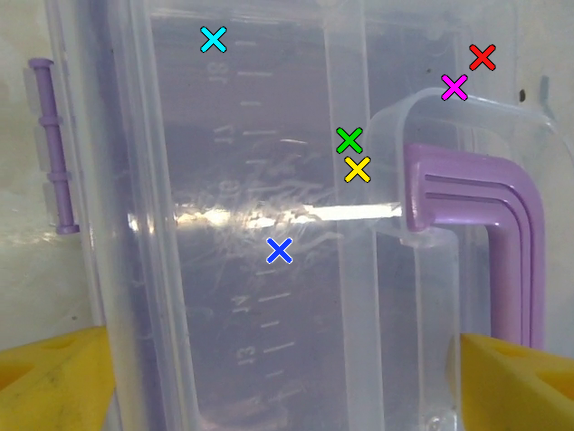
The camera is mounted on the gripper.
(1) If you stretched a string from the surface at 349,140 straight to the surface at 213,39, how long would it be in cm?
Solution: 9.4 centimetres
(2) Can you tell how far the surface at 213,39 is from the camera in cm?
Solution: 18.0 centimetres
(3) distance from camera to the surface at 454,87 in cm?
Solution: 24.9 centimetres
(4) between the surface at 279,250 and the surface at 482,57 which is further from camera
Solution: The surface at 482,57
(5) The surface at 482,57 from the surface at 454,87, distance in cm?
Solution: 3.5 centimetres
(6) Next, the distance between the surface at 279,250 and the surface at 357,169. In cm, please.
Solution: 6.9 centimetres
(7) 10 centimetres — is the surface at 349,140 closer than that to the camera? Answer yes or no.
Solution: No
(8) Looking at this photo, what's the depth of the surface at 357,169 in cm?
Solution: 21.8 centimetres
